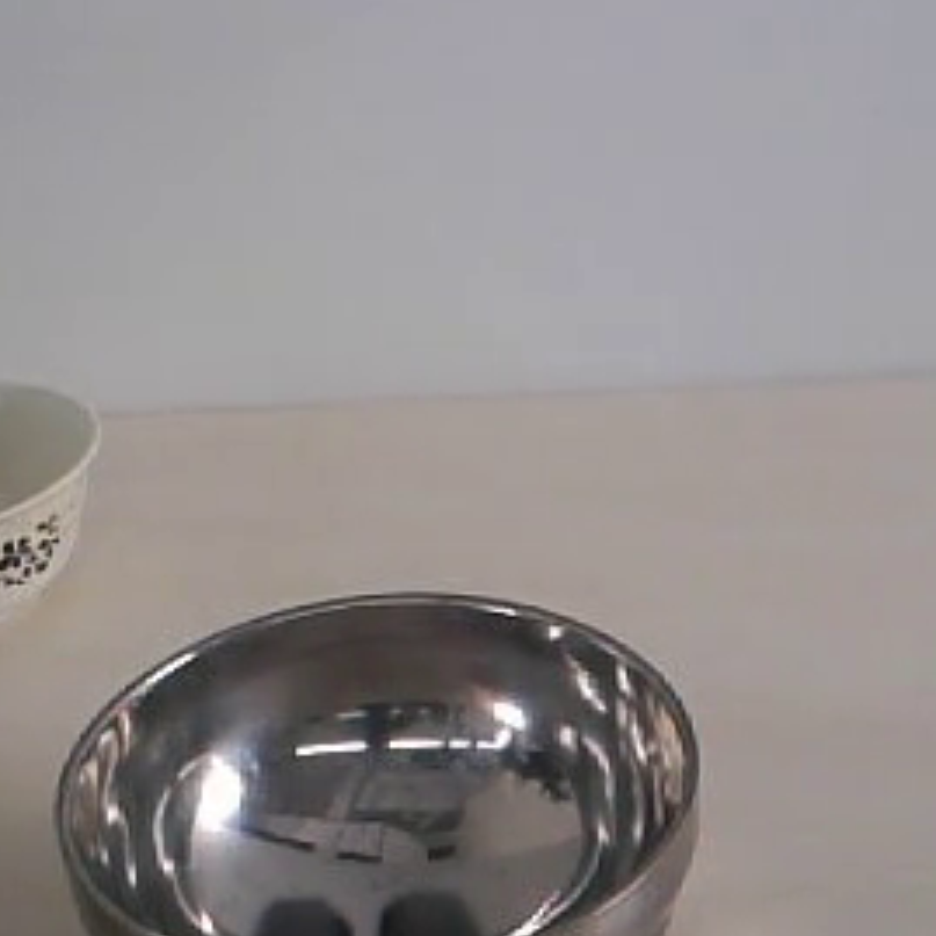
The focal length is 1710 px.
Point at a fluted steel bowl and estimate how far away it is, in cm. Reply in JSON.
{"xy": [356, 753], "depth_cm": 41.1}
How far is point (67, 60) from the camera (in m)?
0.650
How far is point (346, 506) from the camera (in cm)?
63.4
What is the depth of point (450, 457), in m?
0.662
